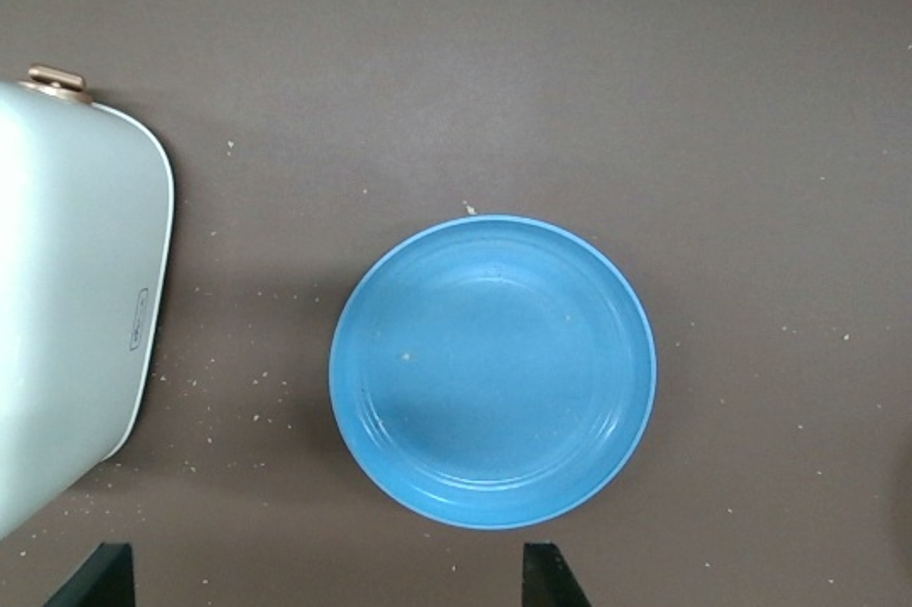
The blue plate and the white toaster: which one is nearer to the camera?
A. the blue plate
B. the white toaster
B. the white toaster
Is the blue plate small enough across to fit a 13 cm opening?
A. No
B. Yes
A. No
